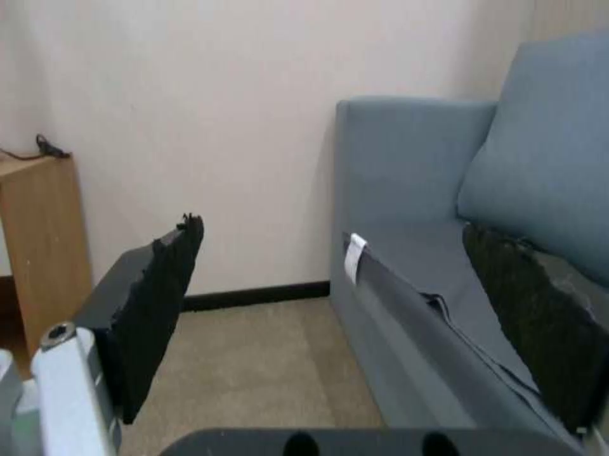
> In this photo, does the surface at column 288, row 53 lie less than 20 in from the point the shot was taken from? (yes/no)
no
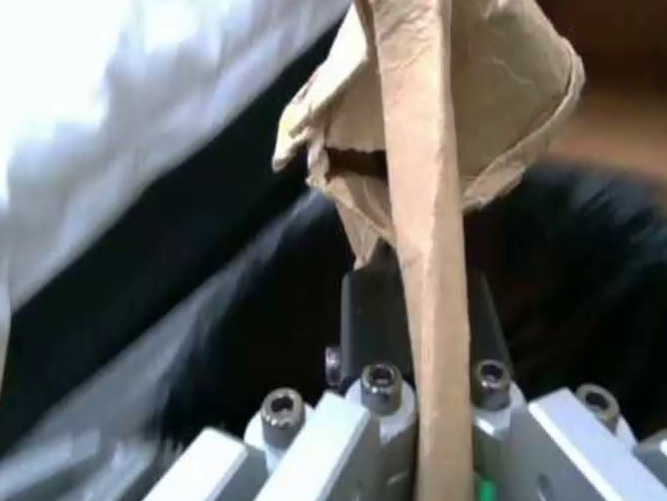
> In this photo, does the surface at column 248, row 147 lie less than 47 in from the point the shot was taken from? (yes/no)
yes
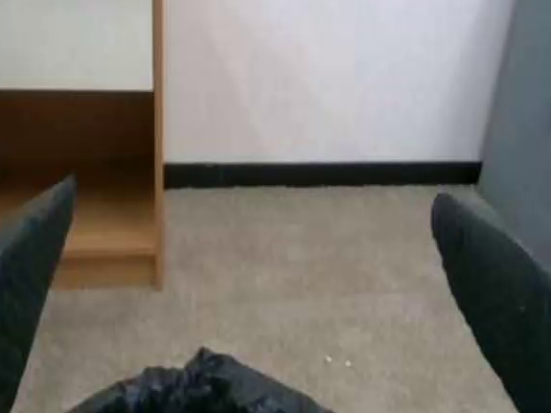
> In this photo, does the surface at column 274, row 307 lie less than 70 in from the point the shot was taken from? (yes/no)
yes
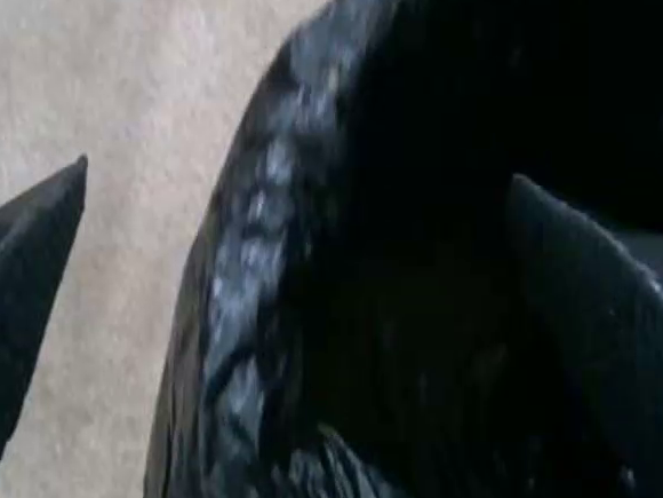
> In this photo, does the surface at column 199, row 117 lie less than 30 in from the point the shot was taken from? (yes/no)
yes
